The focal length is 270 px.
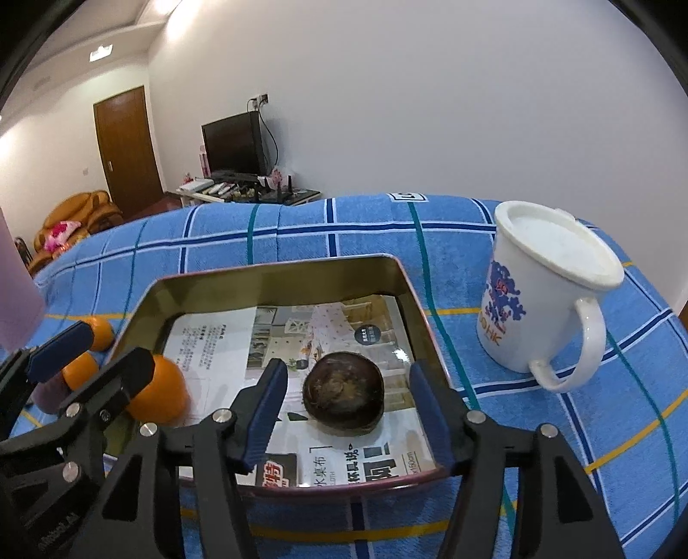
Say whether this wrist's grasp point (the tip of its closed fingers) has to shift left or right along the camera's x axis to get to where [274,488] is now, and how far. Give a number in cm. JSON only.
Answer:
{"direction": "left", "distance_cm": 2.8}

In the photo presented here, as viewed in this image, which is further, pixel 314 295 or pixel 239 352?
pixel 314 295

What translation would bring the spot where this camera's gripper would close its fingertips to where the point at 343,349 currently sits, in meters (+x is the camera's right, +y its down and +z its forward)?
(-0.003, 0.001, 0.053)

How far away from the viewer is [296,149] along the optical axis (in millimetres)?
1387

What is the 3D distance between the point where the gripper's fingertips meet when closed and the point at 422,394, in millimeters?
45

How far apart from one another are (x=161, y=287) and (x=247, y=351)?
94mm

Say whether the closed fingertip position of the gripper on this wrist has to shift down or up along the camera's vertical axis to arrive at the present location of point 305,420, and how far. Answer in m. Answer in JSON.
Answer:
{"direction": "down", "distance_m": 0.037}

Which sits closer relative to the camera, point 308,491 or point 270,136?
point 308,491

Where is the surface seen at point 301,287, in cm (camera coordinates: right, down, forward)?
(-3.5, -0.7, 20.5)

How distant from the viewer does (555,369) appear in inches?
5.97

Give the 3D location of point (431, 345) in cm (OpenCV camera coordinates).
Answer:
(4.4, 2.5, 12.9)

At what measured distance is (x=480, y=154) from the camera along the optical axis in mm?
827

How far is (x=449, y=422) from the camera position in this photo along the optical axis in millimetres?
72

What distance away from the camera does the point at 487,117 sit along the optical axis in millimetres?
718

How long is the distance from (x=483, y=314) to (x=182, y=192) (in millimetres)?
2430

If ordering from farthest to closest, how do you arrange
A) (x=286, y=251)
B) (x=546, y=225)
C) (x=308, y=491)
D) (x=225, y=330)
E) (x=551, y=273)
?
(x=286, y=251) → (x=225, y=330) → (x=546, y=225) → (x=551, y=273) → (x=308, y=491)

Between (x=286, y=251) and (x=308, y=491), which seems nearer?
(x=308, y=491)

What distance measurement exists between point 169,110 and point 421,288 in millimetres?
3742

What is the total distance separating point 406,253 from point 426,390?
0.492ft

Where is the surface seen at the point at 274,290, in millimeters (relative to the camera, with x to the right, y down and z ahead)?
(-57, -5, 204)

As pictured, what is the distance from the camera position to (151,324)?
17.1 cm

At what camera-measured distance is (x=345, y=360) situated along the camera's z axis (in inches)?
5.43

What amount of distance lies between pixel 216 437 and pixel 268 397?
30 millimetres

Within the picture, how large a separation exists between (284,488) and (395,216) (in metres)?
0.222

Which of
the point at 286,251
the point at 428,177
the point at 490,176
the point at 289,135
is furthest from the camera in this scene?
the point at 289,135

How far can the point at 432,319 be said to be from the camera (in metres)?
0.207

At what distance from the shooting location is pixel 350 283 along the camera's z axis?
20.7 centimetres
